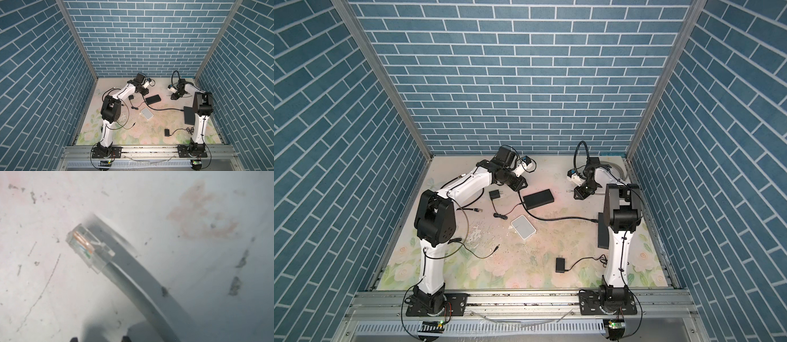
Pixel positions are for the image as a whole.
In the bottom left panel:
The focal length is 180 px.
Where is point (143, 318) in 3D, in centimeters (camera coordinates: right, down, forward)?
(0.2, 3.0, 9.9)

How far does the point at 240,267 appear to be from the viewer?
0.322 feet

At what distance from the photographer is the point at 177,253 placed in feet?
0.310

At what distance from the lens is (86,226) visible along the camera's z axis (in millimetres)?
88

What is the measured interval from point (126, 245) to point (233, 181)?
0.181 feet

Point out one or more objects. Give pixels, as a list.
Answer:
- clear plug (89, 246)

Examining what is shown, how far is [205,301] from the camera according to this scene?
0.328 ft

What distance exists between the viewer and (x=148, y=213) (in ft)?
0.296

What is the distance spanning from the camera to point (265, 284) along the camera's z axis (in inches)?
3.95

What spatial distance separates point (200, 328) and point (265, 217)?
5.7 cm

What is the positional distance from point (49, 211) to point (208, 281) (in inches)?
3.37

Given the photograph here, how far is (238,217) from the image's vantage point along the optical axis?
0.094 metres

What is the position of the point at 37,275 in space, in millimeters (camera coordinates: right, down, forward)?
(-55, 10, 91)

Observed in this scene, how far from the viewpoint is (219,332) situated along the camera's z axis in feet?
0.338

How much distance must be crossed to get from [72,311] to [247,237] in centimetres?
9.2
